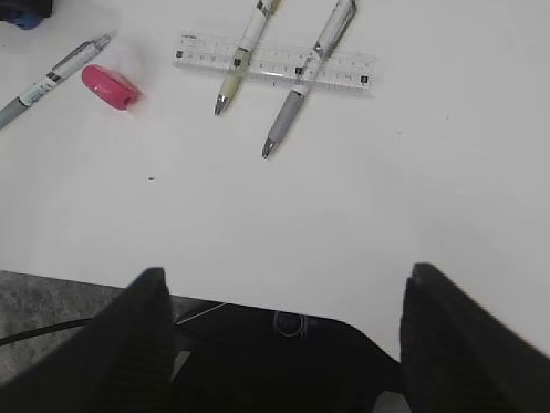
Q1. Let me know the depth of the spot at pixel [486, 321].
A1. 93 millimetres

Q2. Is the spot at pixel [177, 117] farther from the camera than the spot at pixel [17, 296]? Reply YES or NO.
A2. NO

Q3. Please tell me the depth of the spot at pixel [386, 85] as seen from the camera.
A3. 388 millimetres

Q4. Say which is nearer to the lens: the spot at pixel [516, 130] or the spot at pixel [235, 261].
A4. The spot at pixel [516, 130]

